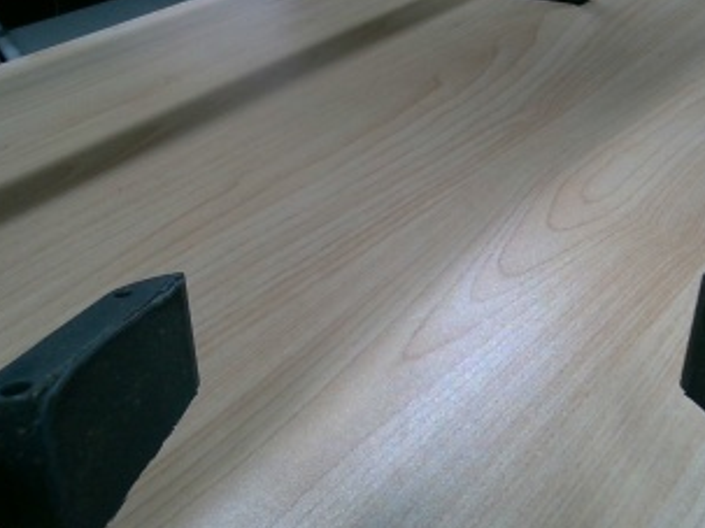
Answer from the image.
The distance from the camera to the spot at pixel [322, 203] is 21 cm.
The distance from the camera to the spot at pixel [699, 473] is 11 cm.
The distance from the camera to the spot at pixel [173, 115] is 30 cm.
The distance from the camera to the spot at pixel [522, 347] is 14 cm.
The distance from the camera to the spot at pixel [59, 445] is 6 cm.
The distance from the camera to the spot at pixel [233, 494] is 13 cm.
